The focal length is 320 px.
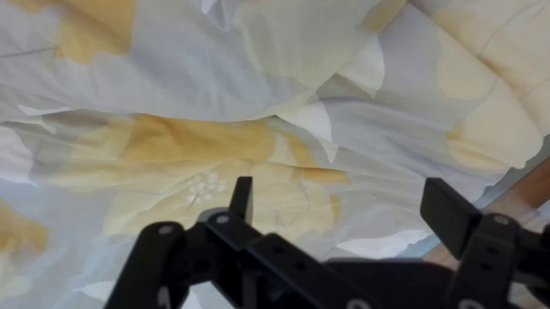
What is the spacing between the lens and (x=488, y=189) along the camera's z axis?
20.72 inches

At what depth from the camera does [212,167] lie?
1.675 feet

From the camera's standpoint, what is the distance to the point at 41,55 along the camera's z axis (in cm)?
30.2

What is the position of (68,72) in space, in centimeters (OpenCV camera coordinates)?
(-20.8, -8.3, 31.4)

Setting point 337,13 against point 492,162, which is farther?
point 492,162

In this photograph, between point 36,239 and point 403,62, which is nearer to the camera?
point 403,62

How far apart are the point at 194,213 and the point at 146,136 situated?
175 mm

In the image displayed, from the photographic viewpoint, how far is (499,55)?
37.6 cm

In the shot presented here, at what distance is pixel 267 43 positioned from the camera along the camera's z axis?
0.317 m

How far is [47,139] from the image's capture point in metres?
0.483

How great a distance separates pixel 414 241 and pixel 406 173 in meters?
0.183

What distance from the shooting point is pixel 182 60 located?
32.9 centimetres

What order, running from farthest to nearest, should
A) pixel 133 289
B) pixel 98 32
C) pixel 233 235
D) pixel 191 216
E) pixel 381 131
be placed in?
pixel 191 216 > pixel 381 131 > pixel 98 32 > pixel 233 235 > pixel 133 289

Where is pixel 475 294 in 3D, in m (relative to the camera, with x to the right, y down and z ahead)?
(0.045, 0.032, 0.072)

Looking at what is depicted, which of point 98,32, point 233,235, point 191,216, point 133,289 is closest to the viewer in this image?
point 133,289

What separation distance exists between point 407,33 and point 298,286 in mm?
361

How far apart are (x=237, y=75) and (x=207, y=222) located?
25.2 centimetres

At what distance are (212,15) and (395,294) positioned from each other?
11.99 inches

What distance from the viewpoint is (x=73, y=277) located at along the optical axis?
2.240ft

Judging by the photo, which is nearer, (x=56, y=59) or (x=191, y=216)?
(x=56, y=59)

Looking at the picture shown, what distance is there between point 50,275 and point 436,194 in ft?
2.664

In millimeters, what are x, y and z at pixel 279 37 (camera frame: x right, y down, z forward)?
(2, -117, 313)

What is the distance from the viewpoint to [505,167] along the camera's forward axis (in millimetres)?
475
